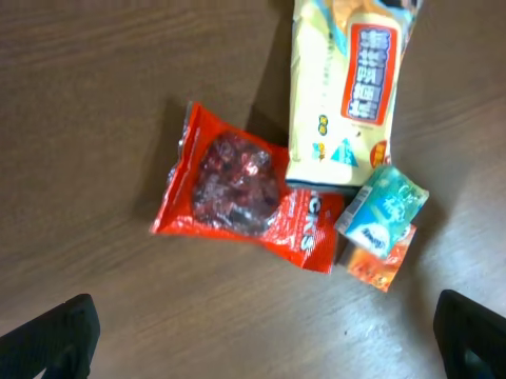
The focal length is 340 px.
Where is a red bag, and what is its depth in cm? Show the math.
Location: (246, 190)
Endpoints: (174, 168), (336, 217)
Span in the image = √((336 − 174)² + (217 − 168)²) = 169 px
Actual span ≈ 15.4 cm
Depth = focal length × actual span / span in the image = 340 × 15.4 / 169 = 31.0 cm
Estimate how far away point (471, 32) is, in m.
0.391
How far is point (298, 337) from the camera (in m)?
0.344
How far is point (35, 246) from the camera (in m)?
0.270
